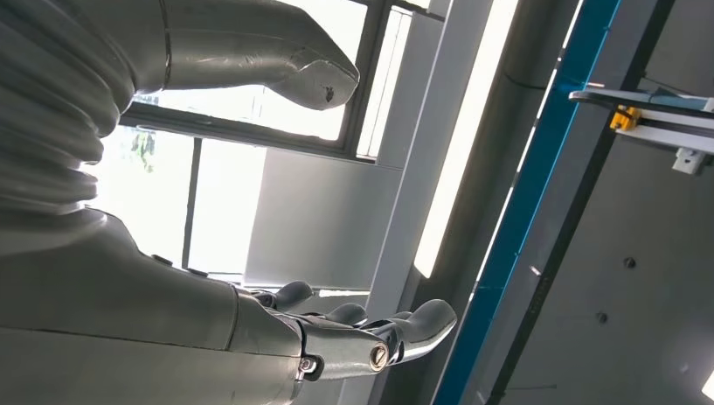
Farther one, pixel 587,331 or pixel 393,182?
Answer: pixel 393,182
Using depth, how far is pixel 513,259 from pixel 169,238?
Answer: approximately 151 cm
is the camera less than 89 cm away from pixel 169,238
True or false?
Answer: false
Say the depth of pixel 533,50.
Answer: approximately 187 cm
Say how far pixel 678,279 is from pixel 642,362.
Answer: approximately 33 cm
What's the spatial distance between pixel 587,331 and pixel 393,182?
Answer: approximately 110 cm
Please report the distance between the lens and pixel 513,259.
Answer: approximately 133 cm
